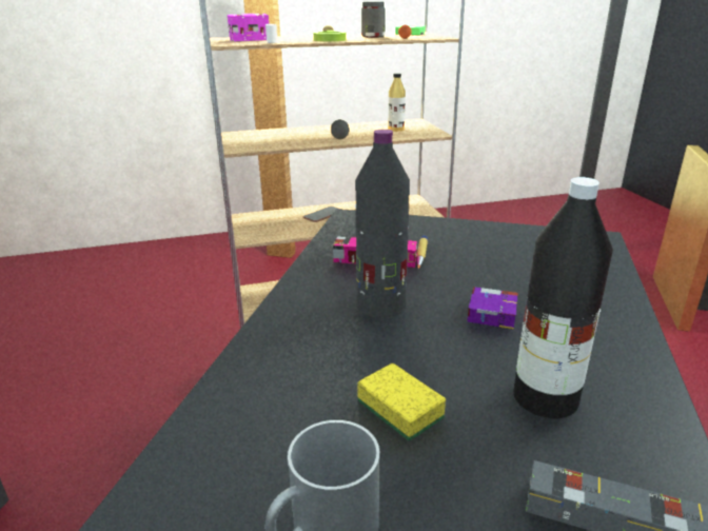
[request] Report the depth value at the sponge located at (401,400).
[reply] 71.1 centimeters
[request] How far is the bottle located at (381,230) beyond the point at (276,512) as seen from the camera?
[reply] 36.5 centimeters
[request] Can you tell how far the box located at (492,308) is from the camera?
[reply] 92.1 centimeters
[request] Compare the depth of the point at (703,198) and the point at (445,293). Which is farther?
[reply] the point at (703,198)
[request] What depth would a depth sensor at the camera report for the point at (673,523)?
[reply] 54.0 centimeters
